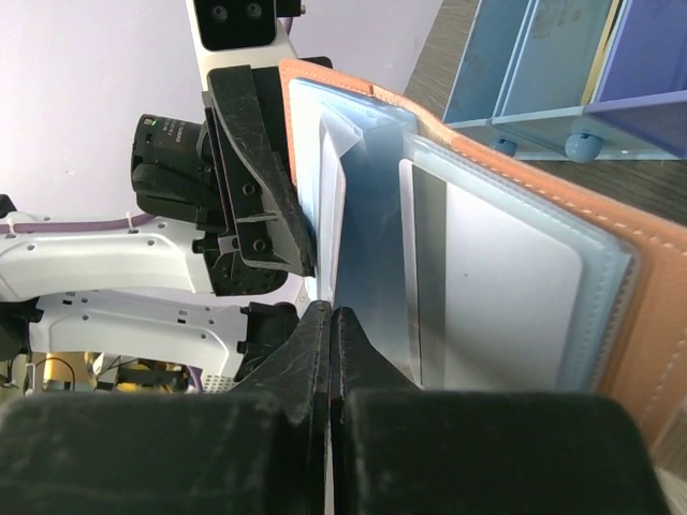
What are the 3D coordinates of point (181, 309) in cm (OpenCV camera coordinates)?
(-16.3, 5.3, 46.7)

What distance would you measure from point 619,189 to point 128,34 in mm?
604

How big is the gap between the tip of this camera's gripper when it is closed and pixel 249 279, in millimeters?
237

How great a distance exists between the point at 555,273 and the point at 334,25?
646 mm

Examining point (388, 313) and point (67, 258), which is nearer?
point (388, 313)

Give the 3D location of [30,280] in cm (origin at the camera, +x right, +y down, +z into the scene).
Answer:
(-25.1, 1.9, 36.8)

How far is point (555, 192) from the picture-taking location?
0.085 m

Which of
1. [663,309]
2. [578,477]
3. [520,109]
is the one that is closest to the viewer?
[578,477]

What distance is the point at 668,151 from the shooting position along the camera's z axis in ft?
0.800

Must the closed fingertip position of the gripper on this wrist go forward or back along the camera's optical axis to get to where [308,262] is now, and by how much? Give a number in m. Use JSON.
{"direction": "forward", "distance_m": 0.034}

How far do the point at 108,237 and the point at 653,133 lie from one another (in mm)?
366

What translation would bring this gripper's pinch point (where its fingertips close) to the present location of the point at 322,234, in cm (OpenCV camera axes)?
(-0.4, -2.5, 0.9)

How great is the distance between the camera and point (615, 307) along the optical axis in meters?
0.074

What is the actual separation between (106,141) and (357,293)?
0.647 m

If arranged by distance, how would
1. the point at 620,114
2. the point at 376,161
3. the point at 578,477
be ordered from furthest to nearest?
the point at 620,114, the point at 376,161, the point at 578,477

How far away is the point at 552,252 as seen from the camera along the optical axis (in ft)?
0.267

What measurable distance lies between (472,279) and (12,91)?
72.5cm

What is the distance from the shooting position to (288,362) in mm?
93

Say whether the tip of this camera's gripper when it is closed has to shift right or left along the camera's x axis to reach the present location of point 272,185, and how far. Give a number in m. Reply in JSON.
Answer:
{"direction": "left", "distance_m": 0.028}

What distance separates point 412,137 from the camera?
0.116 meters

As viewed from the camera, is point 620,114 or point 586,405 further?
point 620,114

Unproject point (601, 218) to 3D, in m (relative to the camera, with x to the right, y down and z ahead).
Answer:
(0.043, -0.007, 0.077)

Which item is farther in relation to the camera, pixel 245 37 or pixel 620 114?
pixel 245 37

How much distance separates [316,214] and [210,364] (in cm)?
34.4

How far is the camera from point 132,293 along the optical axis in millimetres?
456

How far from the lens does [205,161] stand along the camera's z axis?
316 mm

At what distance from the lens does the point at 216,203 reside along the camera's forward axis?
333 mm
